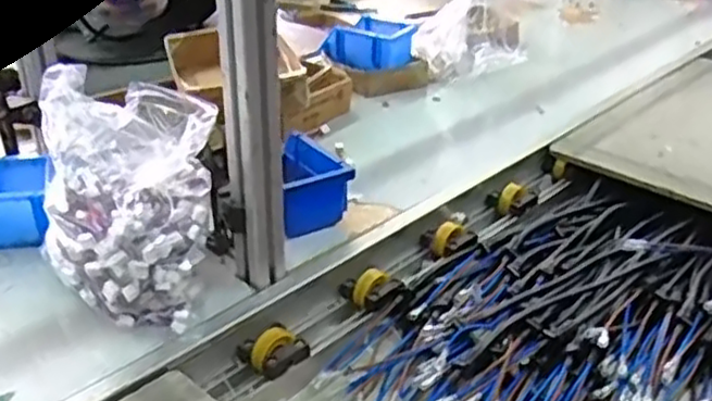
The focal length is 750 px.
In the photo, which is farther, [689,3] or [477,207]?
[689,3]

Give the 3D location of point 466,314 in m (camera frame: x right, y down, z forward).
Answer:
(0.119, 0.122, 0.798)

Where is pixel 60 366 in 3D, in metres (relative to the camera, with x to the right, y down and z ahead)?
(-0.266, 0.150, 0.673)

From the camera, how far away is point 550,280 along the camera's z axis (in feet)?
2.824

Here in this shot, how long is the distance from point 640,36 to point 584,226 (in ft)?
3.068

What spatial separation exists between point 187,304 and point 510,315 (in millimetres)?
332

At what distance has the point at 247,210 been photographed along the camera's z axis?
0.744m

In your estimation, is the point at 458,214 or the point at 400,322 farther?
the point at 458,214

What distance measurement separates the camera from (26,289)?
766 millimetres

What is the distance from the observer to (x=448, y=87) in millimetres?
1288

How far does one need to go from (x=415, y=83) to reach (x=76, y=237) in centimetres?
75.2

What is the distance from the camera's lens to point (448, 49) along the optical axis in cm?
136.7

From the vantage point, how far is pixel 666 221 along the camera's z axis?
3.343 feet

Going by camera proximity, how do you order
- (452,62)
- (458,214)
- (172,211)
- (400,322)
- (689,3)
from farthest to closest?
(689,3), (452,62), (458,214), (400,322), (172,211)

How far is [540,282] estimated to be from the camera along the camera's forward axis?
858 millimetres

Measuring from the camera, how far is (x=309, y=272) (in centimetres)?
82.8

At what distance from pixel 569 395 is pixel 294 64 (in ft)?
2.082

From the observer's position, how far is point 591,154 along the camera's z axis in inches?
42.35

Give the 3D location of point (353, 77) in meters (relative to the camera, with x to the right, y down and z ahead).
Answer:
(-0.004, -0.209, 1.272)

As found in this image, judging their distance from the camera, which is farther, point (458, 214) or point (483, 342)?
point (458, 214)

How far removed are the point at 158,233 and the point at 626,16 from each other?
4.675ft

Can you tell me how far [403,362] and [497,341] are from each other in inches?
3.86

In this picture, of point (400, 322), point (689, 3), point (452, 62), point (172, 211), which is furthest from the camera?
point (689, 3)
